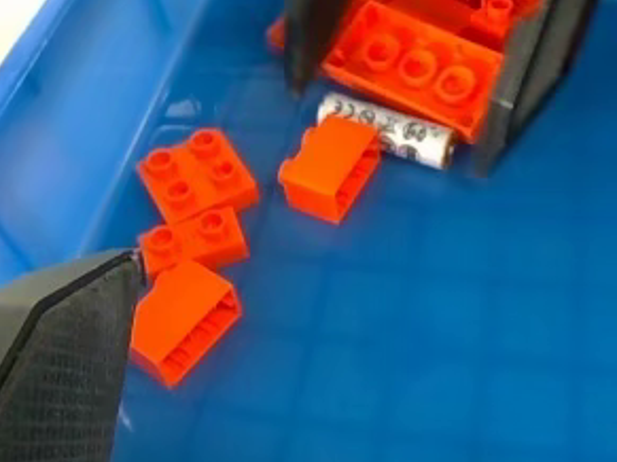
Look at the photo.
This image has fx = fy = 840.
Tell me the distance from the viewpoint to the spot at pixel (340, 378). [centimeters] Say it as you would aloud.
Twenty-three centimetres.
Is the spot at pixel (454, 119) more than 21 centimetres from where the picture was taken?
Yes.
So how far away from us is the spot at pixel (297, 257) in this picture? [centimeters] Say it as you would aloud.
Twenty-five centimetres.
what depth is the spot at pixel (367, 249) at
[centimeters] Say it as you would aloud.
Twenty-five centimetres.
